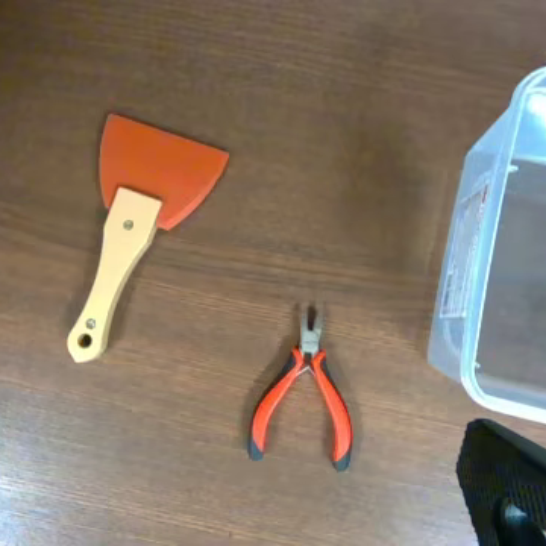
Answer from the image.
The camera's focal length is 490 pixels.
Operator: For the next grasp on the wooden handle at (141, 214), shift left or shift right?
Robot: Looks like left.
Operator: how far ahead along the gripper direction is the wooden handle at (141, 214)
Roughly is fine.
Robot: 11 in ahead.
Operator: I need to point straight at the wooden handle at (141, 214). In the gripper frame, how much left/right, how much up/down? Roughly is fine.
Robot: You'd move 3 in left and 2 in down.
